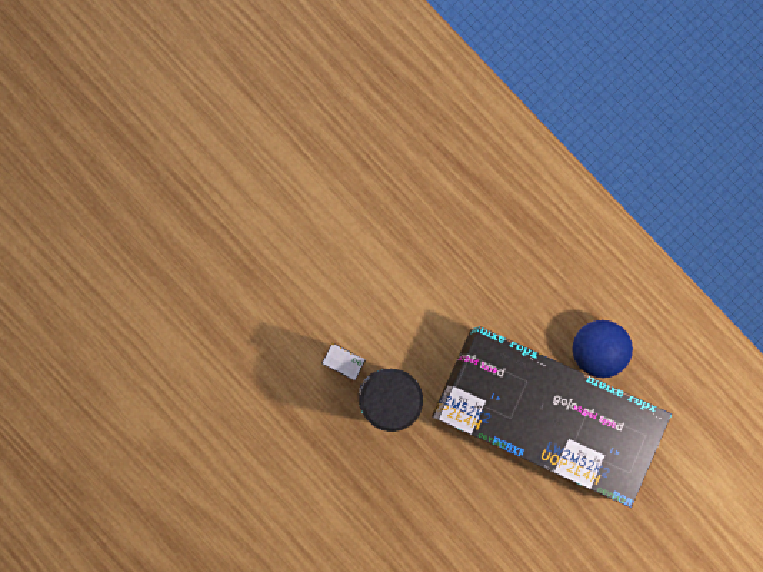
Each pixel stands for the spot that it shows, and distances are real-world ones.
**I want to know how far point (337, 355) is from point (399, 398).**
0.087 m.

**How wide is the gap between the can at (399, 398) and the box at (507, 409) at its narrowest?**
0.025 m.

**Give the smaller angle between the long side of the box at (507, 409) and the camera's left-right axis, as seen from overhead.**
24°.

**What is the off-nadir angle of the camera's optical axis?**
6°.

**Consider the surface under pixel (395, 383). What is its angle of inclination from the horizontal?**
0°.

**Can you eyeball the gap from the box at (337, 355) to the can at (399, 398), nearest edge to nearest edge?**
0.009 m.

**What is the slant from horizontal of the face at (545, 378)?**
0°.

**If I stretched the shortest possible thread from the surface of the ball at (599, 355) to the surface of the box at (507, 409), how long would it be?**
0.005 m.

